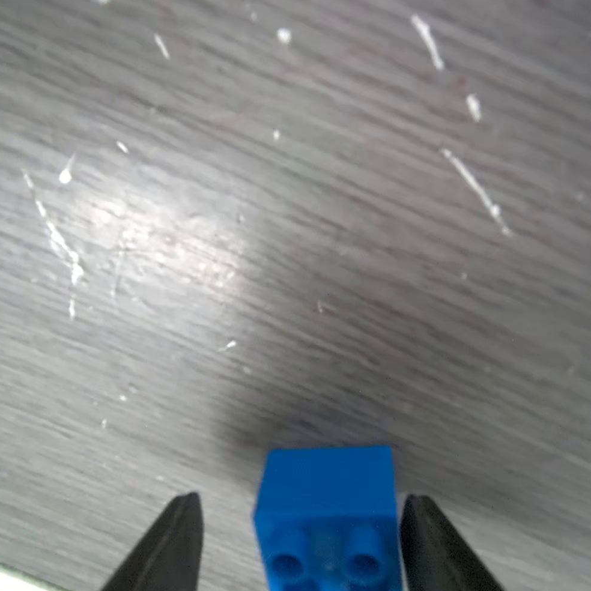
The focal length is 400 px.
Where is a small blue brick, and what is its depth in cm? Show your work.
Location: (328, 505)
Endpoints: (260, 547), (398, 537)
Apparent size = √((398 − 260)² + (547 − 537)²) = 138 px
True size ≈ 2.8 cm
Distance from the camera = focal length × true size / apparent size = 400 × 2.8 / 138 = 8.1 cm
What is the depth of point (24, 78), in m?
0.078
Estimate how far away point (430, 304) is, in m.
0.083
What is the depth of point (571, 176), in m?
0.072
